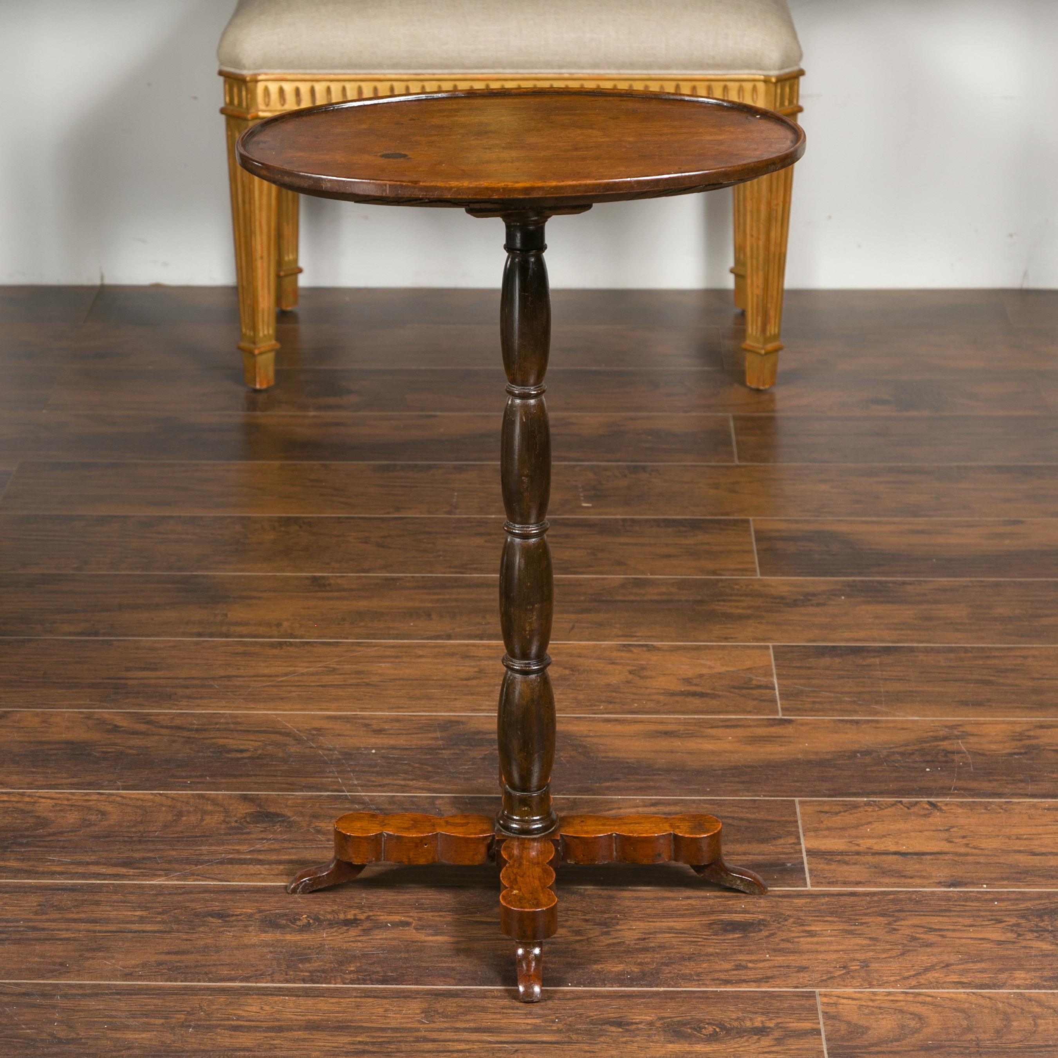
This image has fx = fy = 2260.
[request] Distance, the oval table top located at (x=517, y=148) to the scrolled foot of table located at (x=324, y=876)?
[reply] 0.70 metres.
[request] Given the scrolled foot of table located at (x=324, y=876) and pixel (x=995, y=567), return the one farther from the camera.
[reply] Pixel (x=995, y=567).
[request] Can you tell how far the oval table top is from the camera?
[reply] 1.90 metres.
[request] how far away is pixel (x=985, y=554) from pixel (x=145, y=681)
[reply] 1.02 metres.
[request] how far away is pixel (x=38, y=548) from the camera in this shot
[reply] 2.76 metres.
[request] please estimate depth for pixel (x=985, y=554)
[reply] 2.73 metres.
[request] Estimate the camera's range to pixel (x=145, y=681).
[reply] 2.45 metres.
